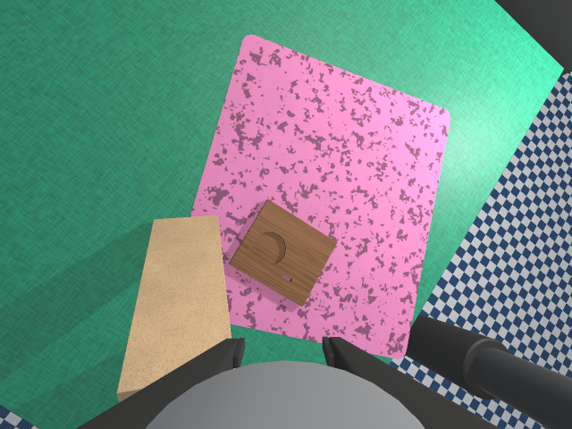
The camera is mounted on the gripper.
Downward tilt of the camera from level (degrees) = 76
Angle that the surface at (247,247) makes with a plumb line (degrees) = 89
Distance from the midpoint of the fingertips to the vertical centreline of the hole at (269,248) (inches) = 2
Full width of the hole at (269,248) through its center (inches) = 2
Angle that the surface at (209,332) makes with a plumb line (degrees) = 35
